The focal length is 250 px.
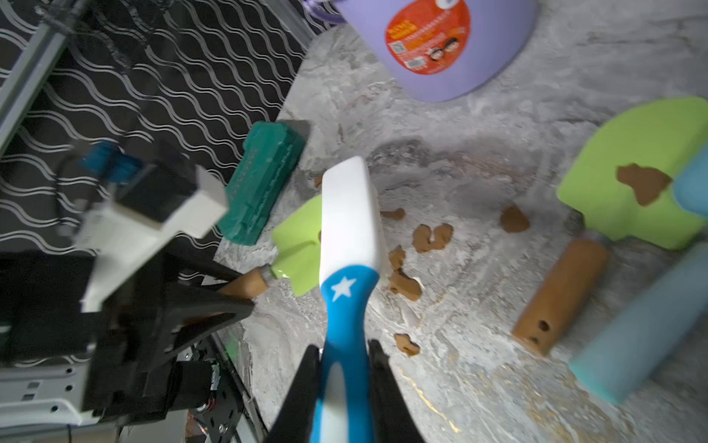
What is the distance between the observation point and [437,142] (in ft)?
0.993

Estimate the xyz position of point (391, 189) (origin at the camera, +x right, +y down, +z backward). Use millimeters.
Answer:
(63, -34, -325)

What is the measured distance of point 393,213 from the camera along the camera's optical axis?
0.307 meters

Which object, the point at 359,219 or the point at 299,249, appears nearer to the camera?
the point at 359,219

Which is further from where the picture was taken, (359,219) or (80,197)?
(80,197)

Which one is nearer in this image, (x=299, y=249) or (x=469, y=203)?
(x=299, y=249)

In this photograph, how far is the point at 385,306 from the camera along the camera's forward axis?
0.273m

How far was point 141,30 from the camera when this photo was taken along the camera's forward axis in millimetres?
505

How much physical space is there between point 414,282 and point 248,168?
16.26 inches

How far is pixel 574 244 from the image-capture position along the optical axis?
17.7 centimetres

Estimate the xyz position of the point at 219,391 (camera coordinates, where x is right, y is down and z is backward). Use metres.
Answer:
(-0.196, 0.260, -0.394)

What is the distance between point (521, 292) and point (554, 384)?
0.059 m

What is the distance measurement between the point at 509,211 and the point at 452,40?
0.523ft

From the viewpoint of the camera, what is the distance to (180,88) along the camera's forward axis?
566 mm

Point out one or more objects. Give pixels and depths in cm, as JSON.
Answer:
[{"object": "bucket", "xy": [487, 57], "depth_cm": 25.6}, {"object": "brush handle", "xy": [342, 311], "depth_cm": 10.0}, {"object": "orange sticker", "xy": [427, 34], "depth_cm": 23.0}, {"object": "white star", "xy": [342, 287], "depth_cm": 11.0}]

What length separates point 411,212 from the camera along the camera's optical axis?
29.2cm

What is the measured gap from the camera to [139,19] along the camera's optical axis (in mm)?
499

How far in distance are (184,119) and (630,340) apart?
2.455 ft
